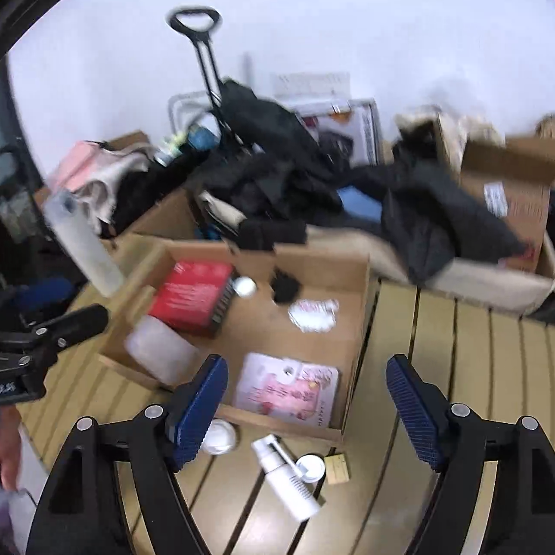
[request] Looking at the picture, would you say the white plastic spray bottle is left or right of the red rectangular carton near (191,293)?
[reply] right
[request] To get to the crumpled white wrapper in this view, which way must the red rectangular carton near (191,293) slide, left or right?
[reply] right
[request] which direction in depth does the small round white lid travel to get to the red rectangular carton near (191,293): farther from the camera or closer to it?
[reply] farther
